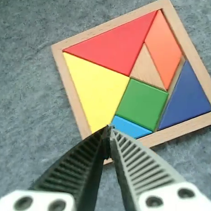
Tell me how wide the green square at x=143, y=104 is. Use inches.
Answer: 1.4
What is the depth value of the red triangle at x=117, y=44? Use inches.
Answer: 7.3
How far off is the orange parallelogram at x=162, y=48 from whoever took this picture? Use inches.
Answer: 7.1
Depth to the square wooden tray at x=112, y=26, please. Use inches.
Answer: 7.6
